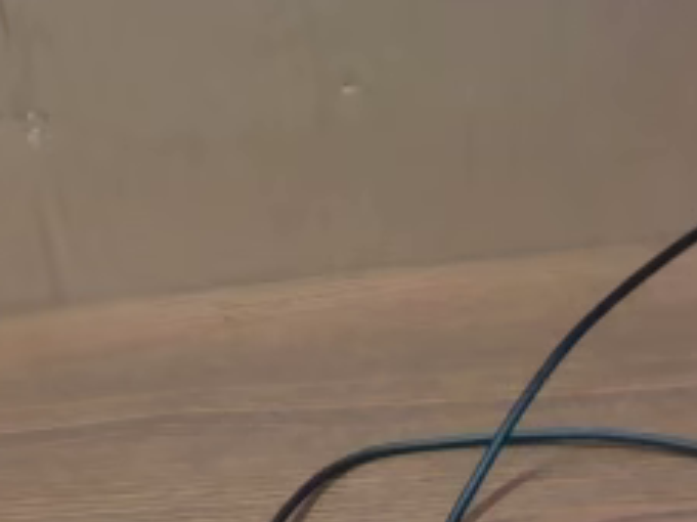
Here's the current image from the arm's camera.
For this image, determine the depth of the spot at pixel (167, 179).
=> 61.0 centimeters
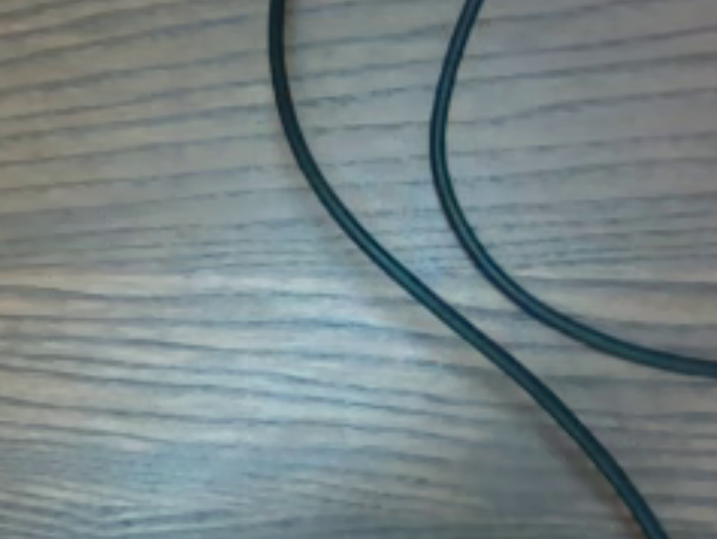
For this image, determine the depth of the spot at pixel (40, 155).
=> 30.9 centimeters
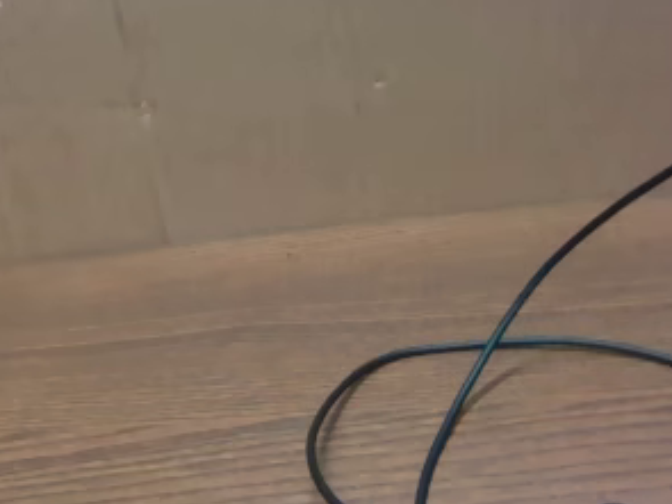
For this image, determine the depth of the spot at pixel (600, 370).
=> 42.0 centimeters
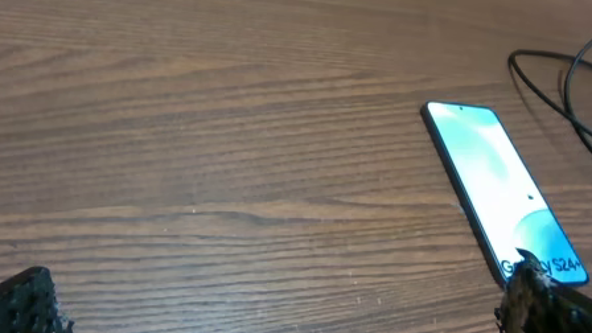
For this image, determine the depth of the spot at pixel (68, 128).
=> 24.1 centimeters
